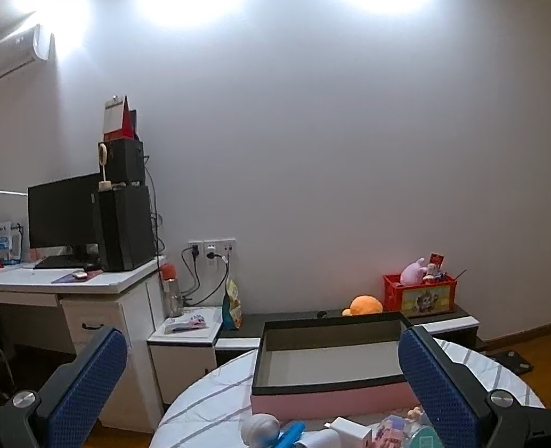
Let me know the depth of the spot at column 2, row 348. Answer in a sentence.
Relative to the camera, the spot at column 2, row 348 sits at a depth of 1.27 meters.
At what distance from the camera does the spot at column 269, row 0 appear? Answer in a sentence.
The spot at column 269, row 0 lies at roughly 1.47 meters from the camera.
Estimate how far from the lens the spot at column 192, row 345 is. Answer in a sentence.
The spot at column 192, row 345 sits 1.27 meters from the camera.
The spot at column 62, row 421 and the spot at column 168, row 161: which one is nearer to the camera? Answer in a sentence.
In this photo, of the spot at column 62, row 421 and the spot at column 168, row 161, the one closer to the camera is the spot at column 62, row 421.
Which of the spot at column 370, row 60 and the spot at column 206, row 386 is at the greater distance from the camera? Answer in a sentence.
Of the spot at column 370, row 60 and the spot at column 206, row 386, the one farther from the camera is the spot at column 370, row 60.
What's the 3D distance the spot at column 62, row 421 to the spot at column 206, row 386? Answer in a sentence.
The spot at column 62, row 421 and the spot at column 206, row 386 are 0.49 meters apart.
Determine the distance from the spot at column 192, row 345 to the spot at column 269, row 0. Answer in a sentence.
The distance from the spot at column 192, row 345 to the spot at column 269, row 0 is 1.75 meters.
